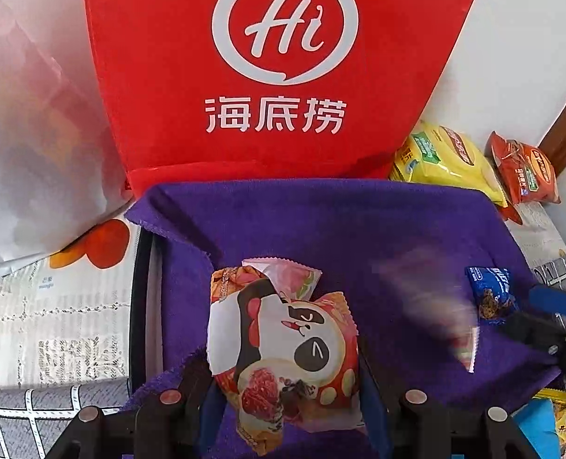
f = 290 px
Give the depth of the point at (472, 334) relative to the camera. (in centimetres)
approx. 18.4 centimetres
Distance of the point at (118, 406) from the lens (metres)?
approx. 0.127 metres
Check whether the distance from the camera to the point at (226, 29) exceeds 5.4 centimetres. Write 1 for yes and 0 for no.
1
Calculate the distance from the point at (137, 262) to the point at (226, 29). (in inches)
approx. 5.9 inches
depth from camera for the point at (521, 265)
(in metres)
approx. 0.210 metres
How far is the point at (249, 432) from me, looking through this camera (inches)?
approx. 2.9 inches
